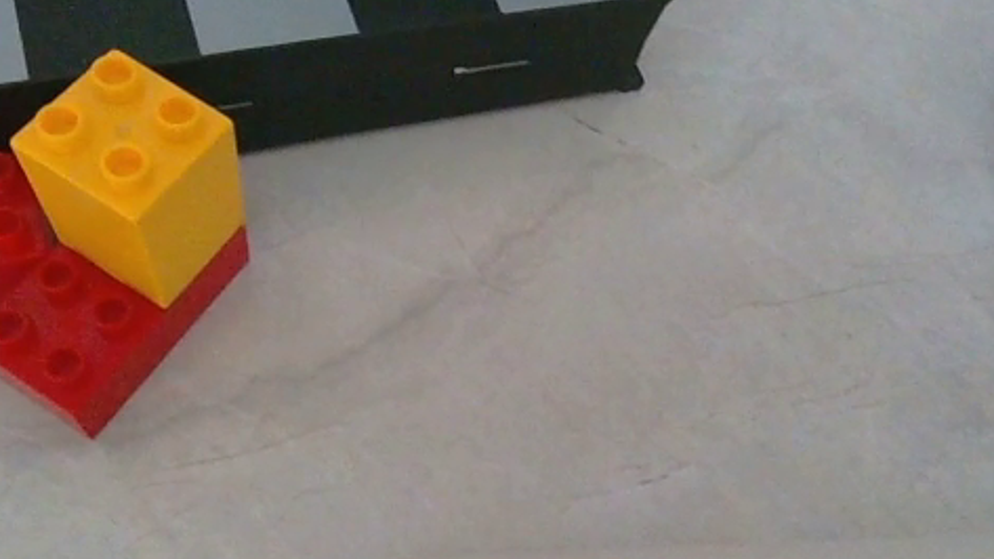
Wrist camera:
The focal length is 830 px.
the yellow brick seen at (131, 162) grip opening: 4.8 centimetres
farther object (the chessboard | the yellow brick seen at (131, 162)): the chessboard
